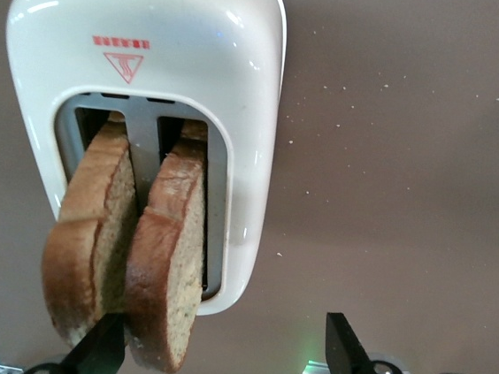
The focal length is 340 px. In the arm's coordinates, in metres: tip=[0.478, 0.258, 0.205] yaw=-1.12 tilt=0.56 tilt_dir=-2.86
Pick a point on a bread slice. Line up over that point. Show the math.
Bread slice: pixel (170, 256)
Where the gripper would land: (239, 243)
Offset right in the image: about -0.022 m
Offset up in the image: about 0.040 m (measured parallel to the ground, though from here the point appears below the landing spot)
Image right, in the arm's axes = (cos(yaw), sin(yaw)) = (cos(-1.12), sin(-1.12)) = (0.436, -0.900)
Image up, in the arm's axes = (-sin(yaw), cos(yaw)) = (0.900, 0.436)
Move = offset right * image right + offset up * image up = -0.022 * (0.436, -0.900) + 0.040 * (0.900, 0.436) = (0.026, 0.037) m
Target = tip + move = (0.478, 0.258) + (0.026, 0.037) = (0.504, 0.295) m
Length of the move = sqrt(0.026^2 + 0.037^2) = 0.045 m
Lined up before moving (within 0.02 m)? 0.045 >= 0.02, so no
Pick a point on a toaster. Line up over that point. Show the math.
Toaster: pixel (148, 90)
Where the gripper would land: (239, 243)
Offset right in the image: about -0.038 m
Offset up in the image: about 0.093 m
Image right, in the arm's axes = (cos(yaw), sin(yaw)) = (cos(-1.12), sin(-1.12)) = (0.436, -0.900)
Image up, in the arm's axes = (-sin(yaw), cos(yaw)) = (0.900, 0.436)
Move = offset right * image right + offset up * image up = -0.038 * (0.436, -0.900) + 0.093 * (0.900, 0.436) = (0.067, 0.075) m
Target = tip + move = (0.478, 0.258) + (0.067, 0.075) = (0.545, 0.333) m
Length of the move = sqrt(0.067^2 + 0.075^2) = 0.101 m
Lined up before moving (within 0.02 m)? 0.101 >= 0.02, so no
